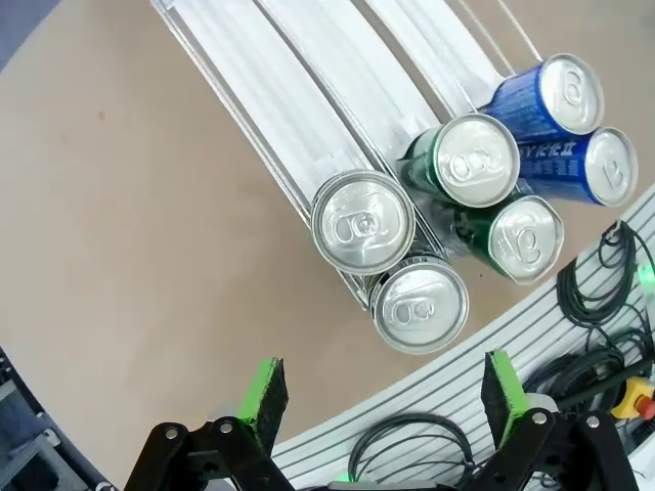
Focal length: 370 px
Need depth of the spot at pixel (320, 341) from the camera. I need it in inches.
14.1 in

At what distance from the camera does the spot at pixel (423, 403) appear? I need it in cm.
53.7 cm

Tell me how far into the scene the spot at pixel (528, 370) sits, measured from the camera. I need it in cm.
52.4 cm

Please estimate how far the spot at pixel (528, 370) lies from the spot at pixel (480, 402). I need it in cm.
9.5 cm

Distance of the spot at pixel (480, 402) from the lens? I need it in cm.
53.8 cm

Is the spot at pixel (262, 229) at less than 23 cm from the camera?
no

